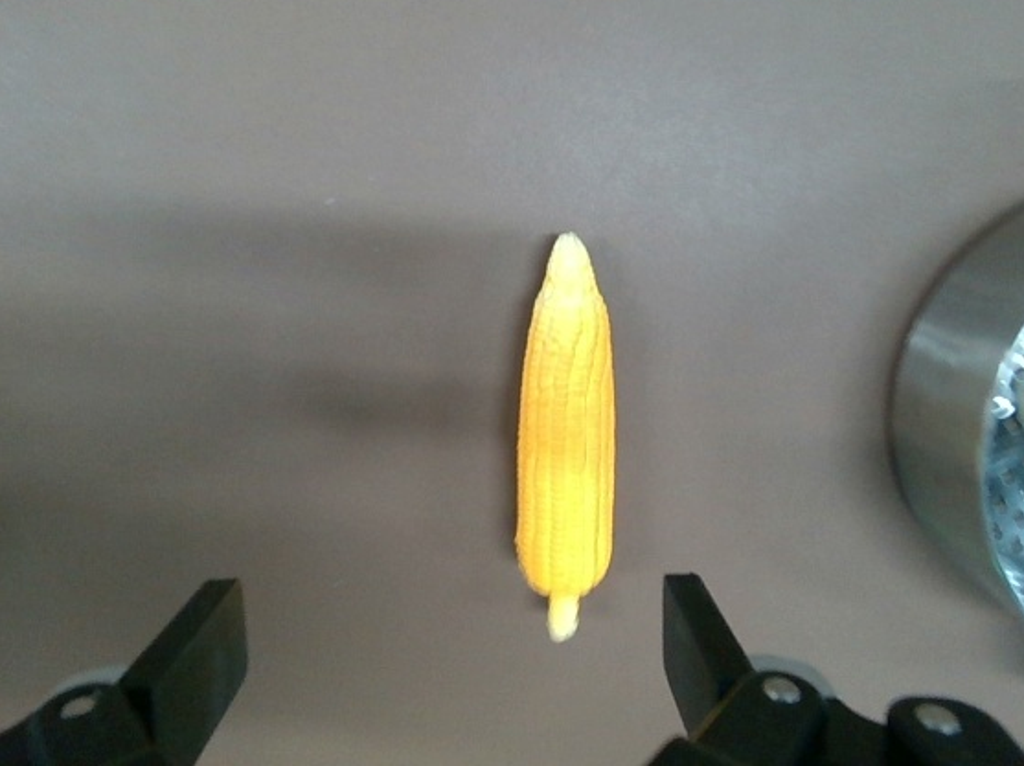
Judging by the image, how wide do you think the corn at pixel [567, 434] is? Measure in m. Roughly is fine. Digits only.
0.05
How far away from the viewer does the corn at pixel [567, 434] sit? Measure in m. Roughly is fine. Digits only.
0.33
